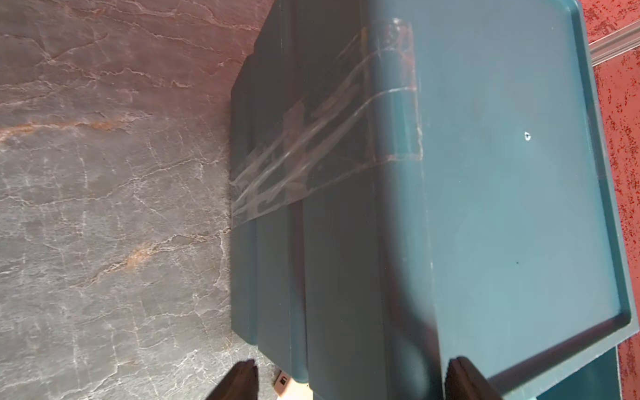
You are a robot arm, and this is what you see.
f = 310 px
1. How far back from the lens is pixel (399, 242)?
Close to 9.7 cm.
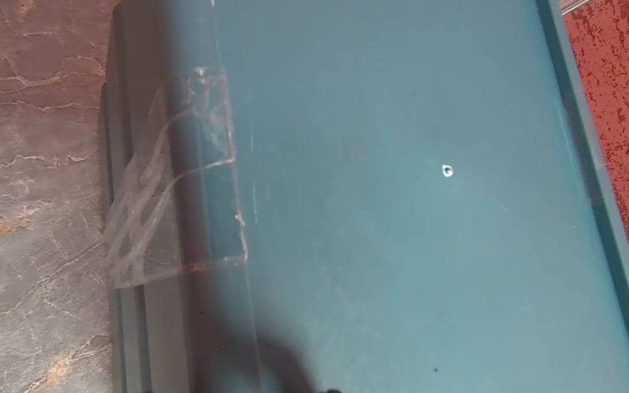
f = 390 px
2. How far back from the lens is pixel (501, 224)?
Close to 15.4 cm.
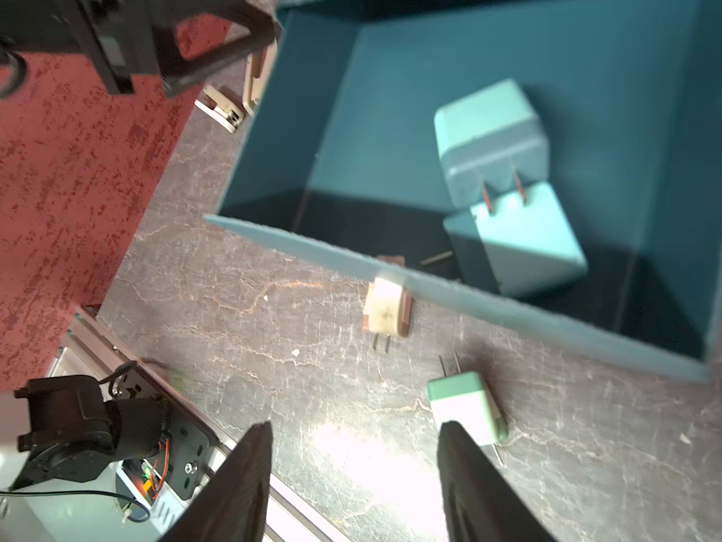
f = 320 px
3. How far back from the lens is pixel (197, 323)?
Close to 43.7 cm.
